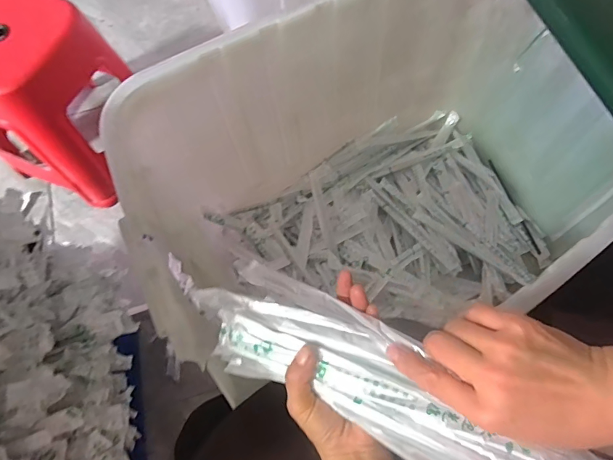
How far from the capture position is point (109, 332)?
0.542m

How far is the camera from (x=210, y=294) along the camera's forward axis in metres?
0.381

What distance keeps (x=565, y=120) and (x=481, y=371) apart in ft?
2.164

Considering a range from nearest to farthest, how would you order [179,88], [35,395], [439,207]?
[35,395] < [179,88] < [439,207]

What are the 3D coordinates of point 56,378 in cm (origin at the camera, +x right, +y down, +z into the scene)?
(-27.0, 16.2, 45.9)

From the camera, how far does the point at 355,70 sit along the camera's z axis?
0.749 meters

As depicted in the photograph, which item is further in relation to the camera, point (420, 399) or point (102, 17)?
point (102, 17)

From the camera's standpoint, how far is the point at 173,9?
4.138 ft

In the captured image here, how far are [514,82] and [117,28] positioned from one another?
1.086 meters

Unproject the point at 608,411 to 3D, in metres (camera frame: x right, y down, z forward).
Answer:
(0.169, 0.101, 0.213)

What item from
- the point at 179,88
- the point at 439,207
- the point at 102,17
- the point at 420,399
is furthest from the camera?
the point at 102,17

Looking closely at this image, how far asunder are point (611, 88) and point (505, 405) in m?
0.438

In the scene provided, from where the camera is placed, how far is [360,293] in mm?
336

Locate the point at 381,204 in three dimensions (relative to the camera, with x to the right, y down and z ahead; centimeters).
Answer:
(16.1, -5.1, 86.5)

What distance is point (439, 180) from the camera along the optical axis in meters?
0.914

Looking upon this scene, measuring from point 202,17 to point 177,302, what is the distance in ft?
3.412

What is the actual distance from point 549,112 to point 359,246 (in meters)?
0.428

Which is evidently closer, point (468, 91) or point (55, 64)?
point (55, 64)

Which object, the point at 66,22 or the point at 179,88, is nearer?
the point at 179,88

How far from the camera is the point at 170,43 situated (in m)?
1.201

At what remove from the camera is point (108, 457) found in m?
0.478

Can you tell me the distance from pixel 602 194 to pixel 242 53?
0.649 metres

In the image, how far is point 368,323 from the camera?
1.040ft
